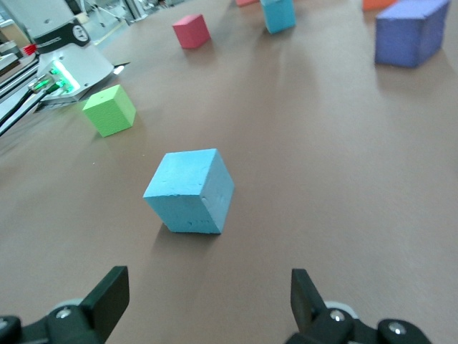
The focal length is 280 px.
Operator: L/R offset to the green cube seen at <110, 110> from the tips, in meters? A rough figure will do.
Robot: 0.20 to the left
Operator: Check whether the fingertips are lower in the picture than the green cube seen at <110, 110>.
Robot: yes
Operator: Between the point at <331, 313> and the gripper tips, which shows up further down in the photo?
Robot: the point at <331, 313>
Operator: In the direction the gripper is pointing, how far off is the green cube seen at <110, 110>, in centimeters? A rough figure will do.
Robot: 34
